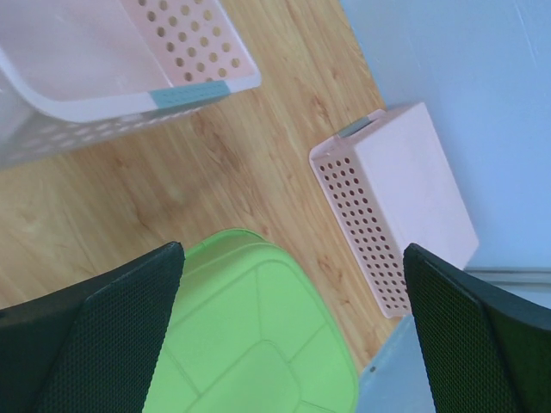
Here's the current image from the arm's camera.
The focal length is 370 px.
### Which of pixel x=295, y=307 and pixel x=347, y=260 is at the greater distance from the camera?
pixel x=347, y=260

### What's the camera's distance to pixel x=38, y=75 in cm?
27.4 cm

### Give the 3D distance separating pixel x=531, y=138 and pixel x=295, y=307. [cm]
41.6 cm

### Report the depth value at pixel x=369, y=388. [cm]
57.7 cm

### What's the depth of pixel x=252, y=135 in this frame in cm?
47.4 cm

### What is the depth value of pixel x=314, y=334 in cm?
39.4 cm

